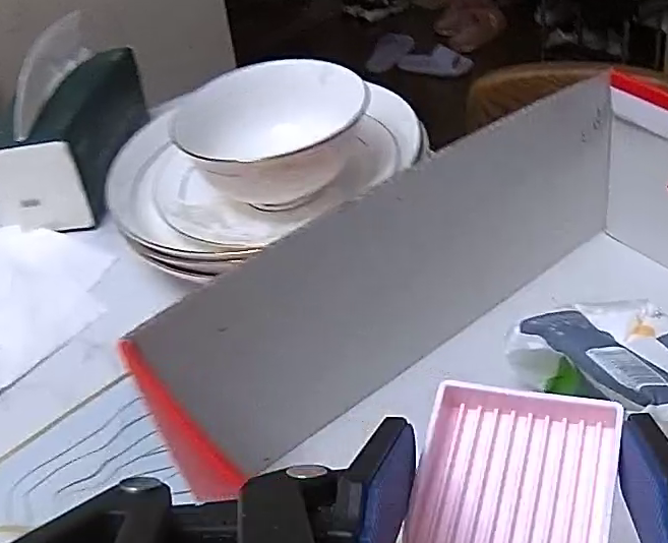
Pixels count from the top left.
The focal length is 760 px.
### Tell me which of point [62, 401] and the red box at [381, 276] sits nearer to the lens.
red box at [381, 276]

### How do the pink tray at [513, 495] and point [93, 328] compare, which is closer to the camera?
pink tray at [513, 495]

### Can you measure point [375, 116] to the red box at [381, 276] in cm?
19.6

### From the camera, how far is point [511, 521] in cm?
14.9

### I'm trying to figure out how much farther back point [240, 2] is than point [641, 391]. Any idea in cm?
273.0

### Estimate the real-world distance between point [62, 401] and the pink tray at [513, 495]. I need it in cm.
32.4

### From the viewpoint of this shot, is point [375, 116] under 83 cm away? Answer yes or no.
Yes.

